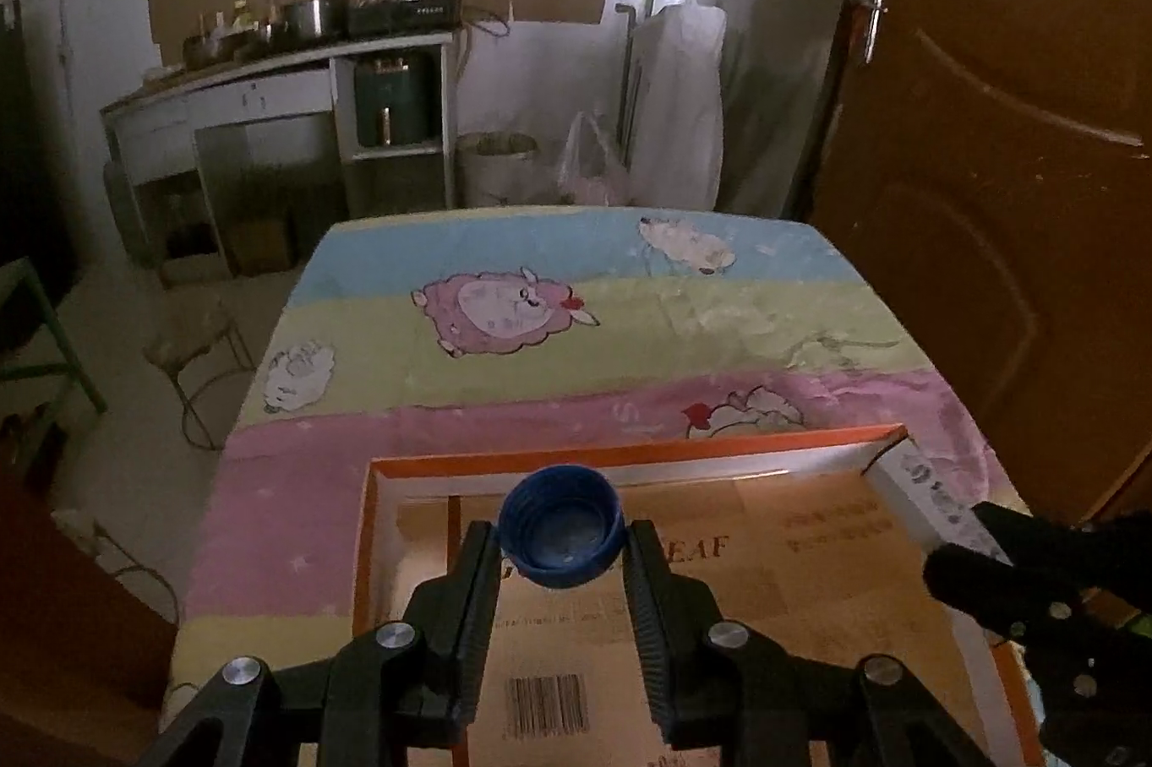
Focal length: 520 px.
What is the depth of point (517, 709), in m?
0.181
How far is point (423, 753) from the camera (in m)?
0.166
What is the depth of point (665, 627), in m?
0.083
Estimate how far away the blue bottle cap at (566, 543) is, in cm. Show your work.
Real span ≈ 3.0 cm
Edge pixels: (540, 470), (582, 584)
Span in the image = √((582 − 540)² + (584 − 470)²) = 121 px
Depth = focal length × real span / span in the image = 520 × 3.0 / 121 = 12.9 cm
